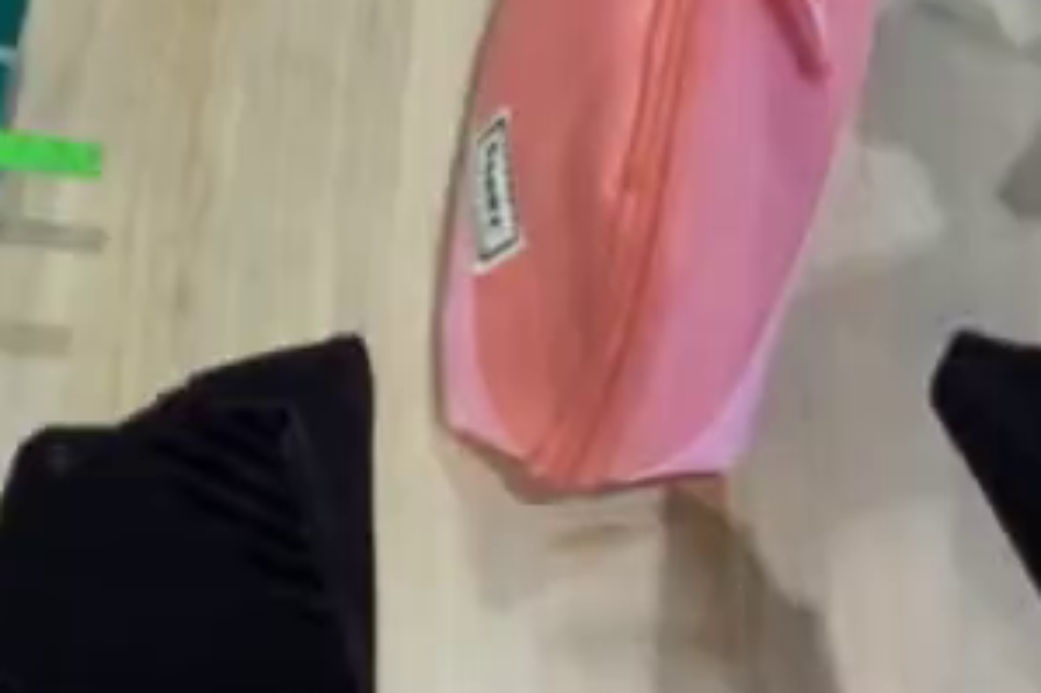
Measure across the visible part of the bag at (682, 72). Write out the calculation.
Physical span ≈ 9.6 cm
Edge pixels: (496, 13), (844, 124)
Span in pixels = √((844 − 496)² + (124 − 13)²) = 365 px
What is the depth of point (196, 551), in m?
0.12
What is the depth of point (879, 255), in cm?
35.6
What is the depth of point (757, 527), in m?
0.32
